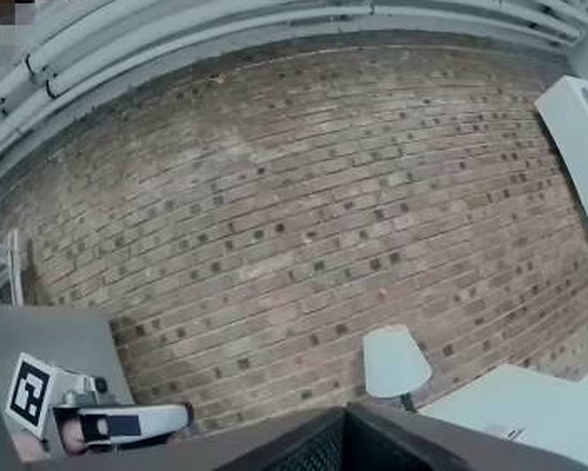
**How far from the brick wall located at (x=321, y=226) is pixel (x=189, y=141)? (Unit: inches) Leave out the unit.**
26.4

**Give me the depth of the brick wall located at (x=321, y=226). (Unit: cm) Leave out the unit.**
92.7

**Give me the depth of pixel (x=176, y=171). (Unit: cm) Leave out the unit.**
102.9

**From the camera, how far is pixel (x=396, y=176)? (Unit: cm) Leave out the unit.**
96.2

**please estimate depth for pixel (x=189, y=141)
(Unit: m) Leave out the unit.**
1.062

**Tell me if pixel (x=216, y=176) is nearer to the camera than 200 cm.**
yes

